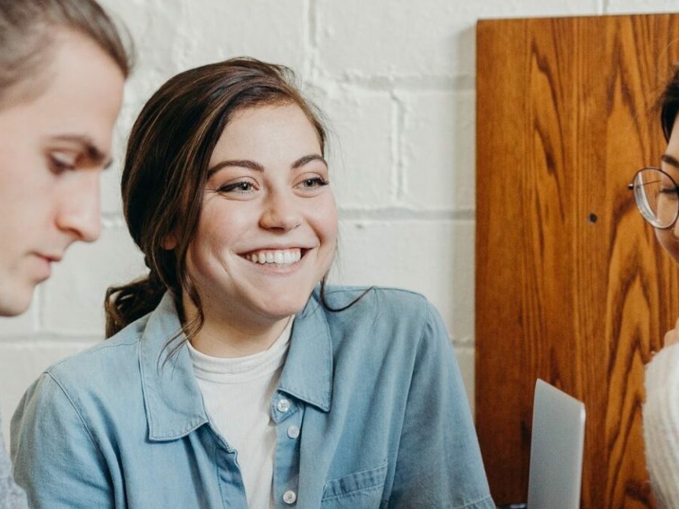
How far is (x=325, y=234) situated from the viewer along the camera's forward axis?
1.34 m

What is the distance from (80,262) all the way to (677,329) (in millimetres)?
833

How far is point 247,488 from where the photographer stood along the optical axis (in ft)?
4.43

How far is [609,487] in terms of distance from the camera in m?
1.55

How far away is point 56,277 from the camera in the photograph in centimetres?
170

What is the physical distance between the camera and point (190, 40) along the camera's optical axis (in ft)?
5.42

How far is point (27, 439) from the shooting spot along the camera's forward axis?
51.6 inches

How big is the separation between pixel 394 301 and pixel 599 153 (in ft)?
1.09

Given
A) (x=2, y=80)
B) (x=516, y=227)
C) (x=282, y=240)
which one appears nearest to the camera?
(x=2, y=80)

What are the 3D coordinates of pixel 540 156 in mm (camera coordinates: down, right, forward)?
(-124, 255, 1537)

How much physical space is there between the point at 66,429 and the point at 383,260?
0.50m

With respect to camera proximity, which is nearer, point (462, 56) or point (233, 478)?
point (233, 478)

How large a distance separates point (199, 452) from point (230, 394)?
8 cm

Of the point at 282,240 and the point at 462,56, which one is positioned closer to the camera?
the point at 282,240

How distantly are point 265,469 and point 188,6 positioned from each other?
66 centimetres

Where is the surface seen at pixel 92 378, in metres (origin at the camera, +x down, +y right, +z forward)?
(0.13, -0.27, 1.31)

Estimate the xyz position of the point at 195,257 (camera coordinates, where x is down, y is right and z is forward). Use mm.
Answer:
(3, -158, 1333)

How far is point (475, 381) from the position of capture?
157 cm

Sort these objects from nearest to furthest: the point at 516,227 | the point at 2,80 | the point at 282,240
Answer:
the point at 2,80, the point at 282,240, the point at 516,227

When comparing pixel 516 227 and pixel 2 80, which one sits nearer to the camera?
pixel 2 80

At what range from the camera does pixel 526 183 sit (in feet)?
5.04

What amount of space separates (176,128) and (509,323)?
514 mm

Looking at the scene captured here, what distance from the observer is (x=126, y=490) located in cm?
130
